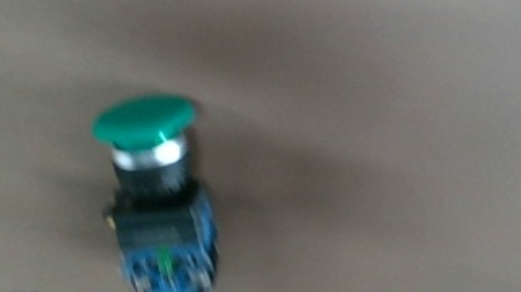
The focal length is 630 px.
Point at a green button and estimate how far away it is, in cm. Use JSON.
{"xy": [136, 123], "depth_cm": 23.3}
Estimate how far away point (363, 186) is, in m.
0.27
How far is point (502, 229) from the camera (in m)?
0.27
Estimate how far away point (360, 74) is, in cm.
25.7
